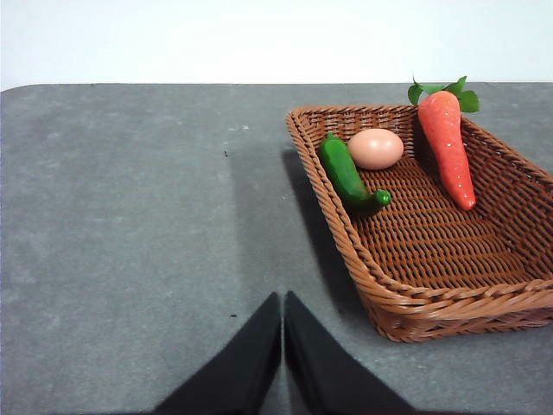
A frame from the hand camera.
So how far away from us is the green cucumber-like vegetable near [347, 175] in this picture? 361 millimeters
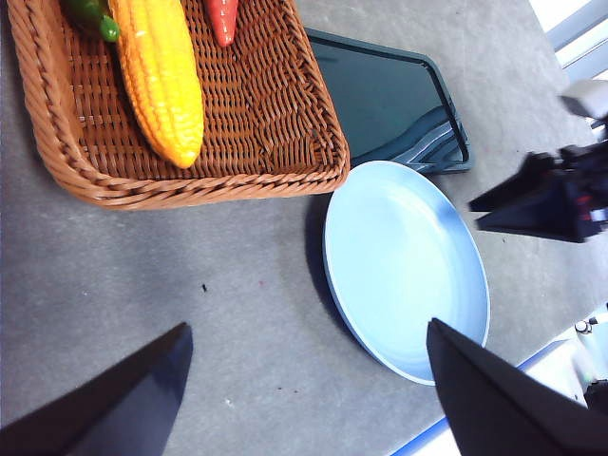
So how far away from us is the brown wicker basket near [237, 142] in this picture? 337 millimeters
